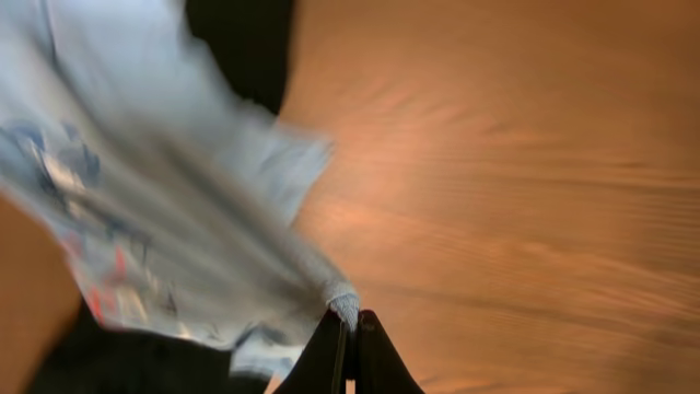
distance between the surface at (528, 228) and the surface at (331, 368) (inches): 15.9
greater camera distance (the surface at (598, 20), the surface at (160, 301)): surface at (598, 20)
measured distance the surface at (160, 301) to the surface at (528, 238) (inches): 15.5
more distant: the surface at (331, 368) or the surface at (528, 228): surface at (528, 228)
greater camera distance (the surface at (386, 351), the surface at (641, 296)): surface at (641, 296)
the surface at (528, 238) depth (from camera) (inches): 16.1
